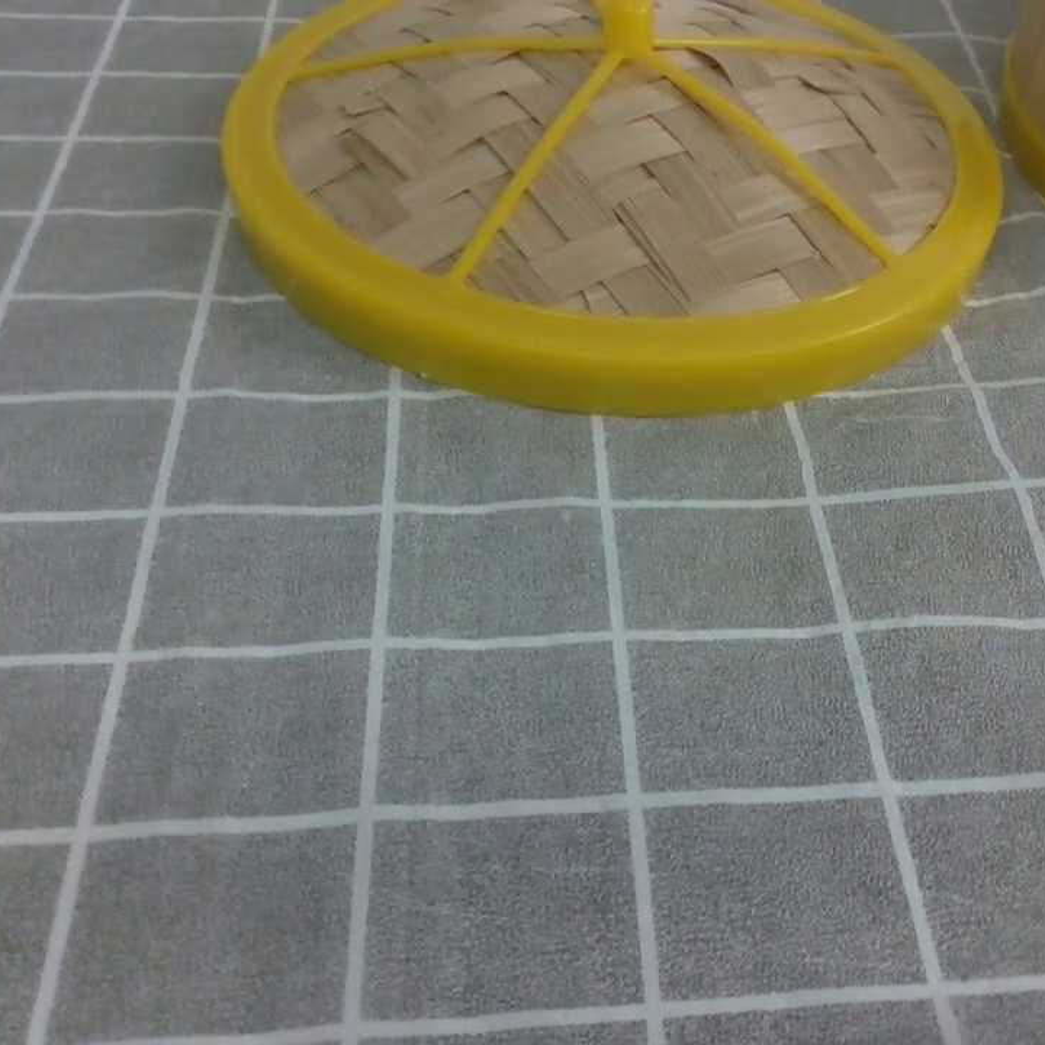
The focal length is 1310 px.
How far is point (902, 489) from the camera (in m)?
0.297
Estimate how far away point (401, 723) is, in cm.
24.2
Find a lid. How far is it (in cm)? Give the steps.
Location: (617, 157)
Edges: (280, 158), (955, 158)
Size in pixels = 955 − 280 = 675 px
Actual size ≈ 18.1 cm
Depth = focal length × actual size ÷ size in pixels = 1310 × 18.1 ÷ 675 = 35.1 cm
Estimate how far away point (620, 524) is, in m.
0.283
